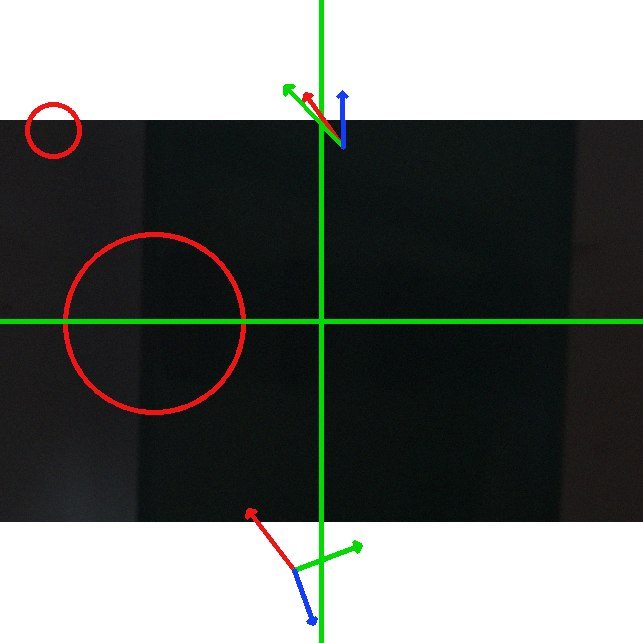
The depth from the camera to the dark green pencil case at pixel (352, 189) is 72mm.
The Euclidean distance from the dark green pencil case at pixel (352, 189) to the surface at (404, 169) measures 8mm.
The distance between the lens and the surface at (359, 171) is 72mm.
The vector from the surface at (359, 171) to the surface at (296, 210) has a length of 11mm.
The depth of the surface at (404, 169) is 72mm.
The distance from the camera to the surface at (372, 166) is 72mm.
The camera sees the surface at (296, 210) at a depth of 72mm.
